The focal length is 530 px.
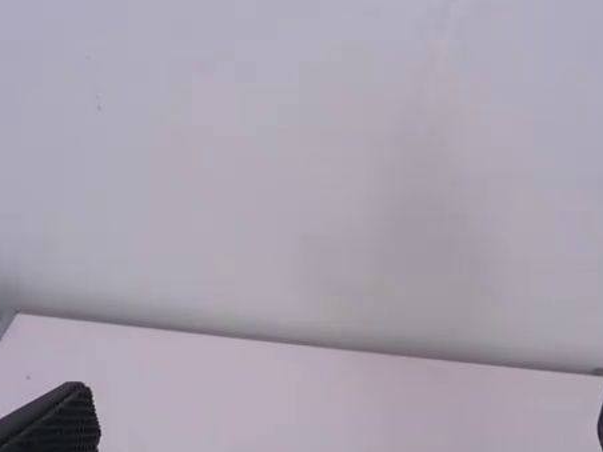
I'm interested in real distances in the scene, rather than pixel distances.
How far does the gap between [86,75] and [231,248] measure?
160mm

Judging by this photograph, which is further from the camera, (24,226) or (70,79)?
(24,226)

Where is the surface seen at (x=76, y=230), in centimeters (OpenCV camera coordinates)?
(-17.3, 0.3, 41.8)

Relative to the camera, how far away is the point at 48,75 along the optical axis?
336mm

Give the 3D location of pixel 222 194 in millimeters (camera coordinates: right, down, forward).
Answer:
(-57, -23, 384)

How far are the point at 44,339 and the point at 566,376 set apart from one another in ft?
1.492

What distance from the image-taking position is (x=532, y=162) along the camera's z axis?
1.127ft

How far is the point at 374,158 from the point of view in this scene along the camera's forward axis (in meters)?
0.352

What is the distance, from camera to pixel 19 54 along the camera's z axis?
0.328 metres

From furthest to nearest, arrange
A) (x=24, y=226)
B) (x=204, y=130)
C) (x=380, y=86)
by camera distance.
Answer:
(x=24, y=226) → (x=204, y=130) → (x=380, y=86)

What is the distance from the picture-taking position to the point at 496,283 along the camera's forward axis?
0.419 meters

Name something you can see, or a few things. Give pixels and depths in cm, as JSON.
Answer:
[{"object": "wall", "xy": [315, 131], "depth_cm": 34.4}]

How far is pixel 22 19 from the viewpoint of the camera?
314 millimetres

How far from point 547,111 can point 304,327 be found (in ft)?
0.886

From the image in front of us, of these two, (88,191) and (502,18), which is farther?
(88,191)

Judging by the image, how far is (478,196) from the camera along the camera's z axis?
36.5cm

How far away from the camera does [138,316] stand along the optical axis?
47.8 centimetres

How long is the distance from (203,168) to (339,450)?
0.231 m
